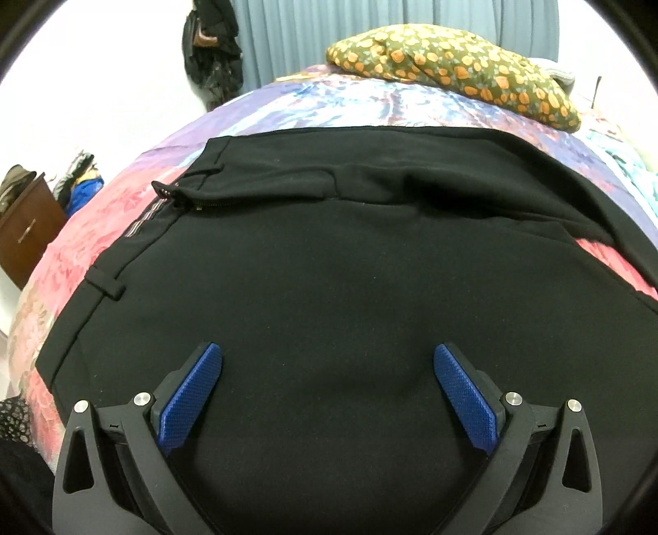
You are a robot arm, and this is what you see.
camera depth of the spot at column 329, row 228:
0.138 metres.
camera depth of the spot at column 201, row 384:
0.081 metres.
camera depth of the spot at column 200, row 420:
0.079 metres.
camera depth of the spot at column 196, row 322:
0.109 metres.
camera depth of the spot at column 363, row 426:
0.078 metres.
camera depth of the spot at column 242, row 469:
0.066 metres.
